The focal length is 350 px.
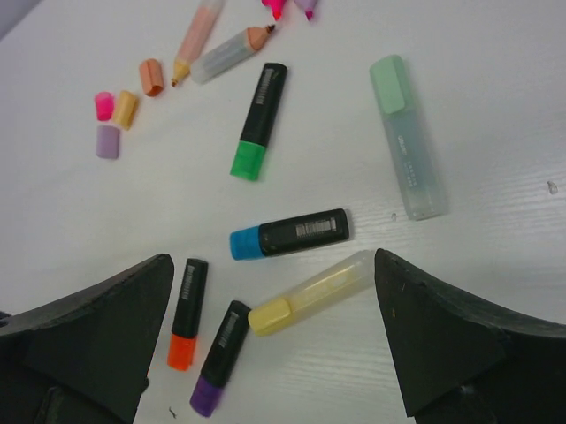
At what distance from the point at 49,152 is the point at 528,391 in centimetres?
64.4

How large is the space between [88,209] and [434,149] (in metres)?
0.431

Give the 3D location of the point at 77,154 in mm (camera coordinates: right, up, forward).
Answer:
(-295, 86, 494)

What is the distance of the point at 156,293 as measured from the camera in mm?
130

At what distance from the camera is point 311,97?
291 mm

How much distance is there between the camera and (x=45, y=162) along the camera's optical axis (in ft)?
1.791

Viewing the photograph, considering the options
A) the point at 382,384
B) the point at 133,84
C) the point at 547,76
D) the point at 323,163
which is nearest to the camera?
the point at 547,76

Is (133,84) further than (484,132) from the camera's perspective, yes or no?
Yes

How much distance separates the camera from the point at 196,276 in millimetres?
331

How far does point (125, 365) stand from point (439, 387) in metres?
0.089

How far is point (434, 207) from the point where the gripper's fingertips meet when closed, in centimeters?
13.1

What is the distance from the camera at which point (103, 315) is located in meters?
0.091

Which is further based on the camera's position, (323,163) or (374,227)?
(323,163)

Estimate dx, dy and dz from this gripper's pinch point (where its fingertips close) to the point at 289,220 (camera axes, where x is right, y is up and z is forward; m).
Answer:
(0.009, 0.014, 0.130)

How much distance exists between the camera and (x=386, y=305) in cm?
13.1

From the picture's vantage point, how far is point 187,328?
32.8cm

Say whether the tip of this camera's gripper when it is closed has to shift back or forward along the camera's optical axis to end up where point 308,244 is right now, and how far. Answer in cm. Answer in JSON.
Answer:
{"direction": "forward", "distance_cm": 12.0}

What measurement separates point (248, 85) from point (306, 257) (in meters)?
0.172

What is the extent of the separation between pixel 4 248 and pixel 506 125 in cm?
74.3

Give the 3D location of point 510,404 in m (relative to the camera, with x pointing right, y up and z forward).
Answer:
(0.041, -0.035, 0.063)

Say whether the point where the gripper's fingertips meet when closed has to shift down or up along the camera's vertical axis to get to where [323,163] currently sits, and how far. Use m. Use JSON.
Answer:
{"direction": "up", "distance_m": 0.060}

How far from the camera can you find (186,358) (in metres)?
0.331

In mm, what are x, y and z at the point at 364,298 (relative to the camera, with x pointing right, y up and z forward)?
(58, -61, 252)

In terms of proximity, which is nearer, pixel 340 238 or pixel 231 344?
pixel 340 238

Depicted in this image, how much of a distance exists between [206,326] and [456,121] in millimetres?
273

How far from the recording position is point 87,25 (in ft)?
1.677

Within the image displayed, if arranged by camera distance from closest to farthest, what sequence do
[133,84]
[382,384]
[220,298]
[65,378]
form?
[65,378] → [382,384] → [220,298] → [133,84]
